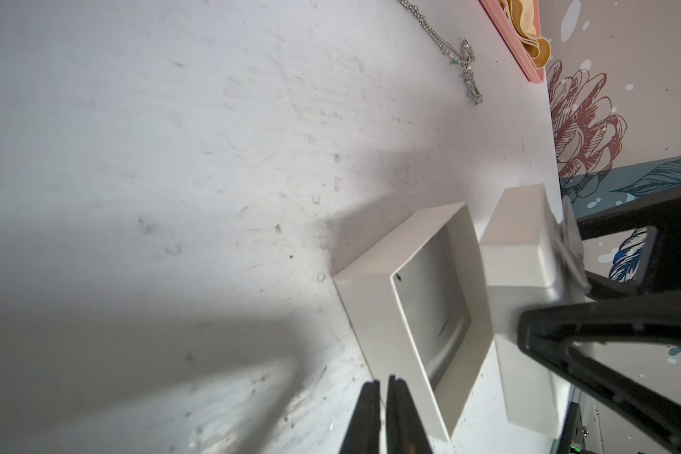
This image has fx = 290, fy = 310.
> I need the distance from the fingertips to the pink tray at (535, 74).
~439 mm
